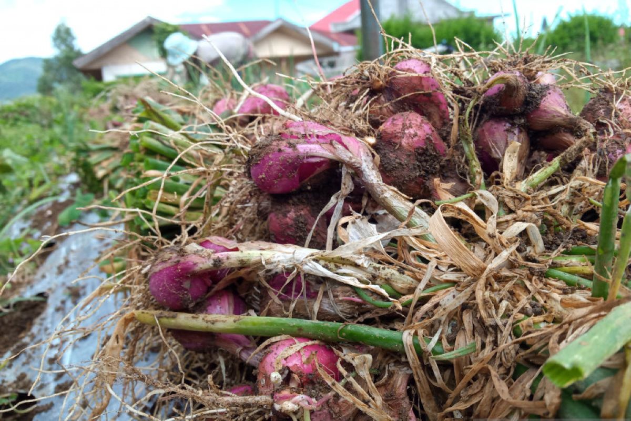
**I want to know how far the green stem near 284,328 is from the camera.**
About 261 mm.

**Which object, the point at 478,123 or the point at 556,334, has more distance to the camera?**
Looks like the point at 478,123.

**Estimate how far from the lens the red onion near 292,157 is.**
Somewhere near 266 mm.

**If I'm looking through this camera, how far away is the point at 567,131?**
I'd say 276 mm.

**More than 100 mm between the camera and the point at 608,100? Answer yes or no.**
yes

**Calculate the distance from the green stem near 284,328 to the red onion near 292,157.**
Close to 84 mm.

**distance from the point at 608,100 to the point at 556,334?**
Straight line: 129 mm.

